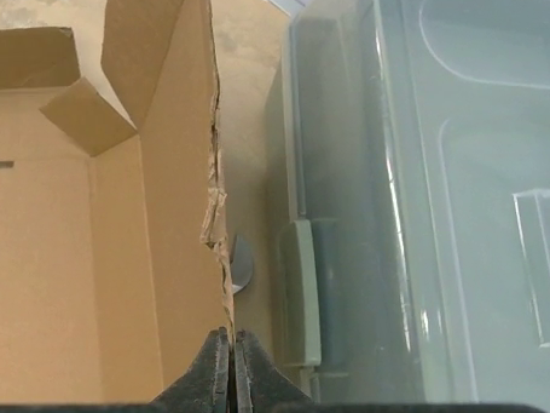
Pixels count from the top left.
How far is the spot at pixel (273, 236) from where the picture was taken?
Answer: 0.451 metres.
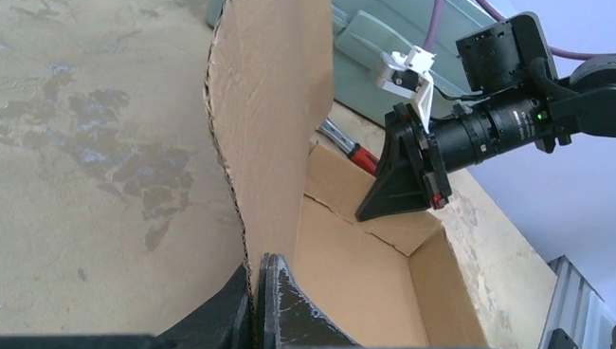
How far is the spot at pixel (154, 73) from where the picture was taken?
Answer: 0.441 metres.
